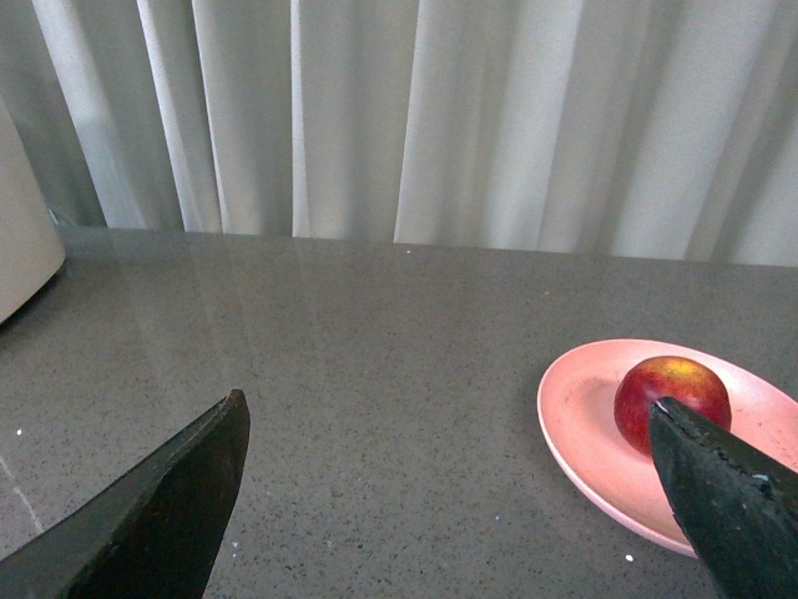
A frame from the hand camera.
Operator: Lining up with the plate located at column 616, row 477 — what's the left/right and up/down move for the gripper, in inches?
Robot: Right by 6.2 inches; down by 9.1 inches
Operator: How far should the end effector advance along its axis to be level with the plate, in inches?
Robot: About 7.2 inches
Operator: How far are the fingers' ends from the apple, in inches?
Robot: About 13.2 inches
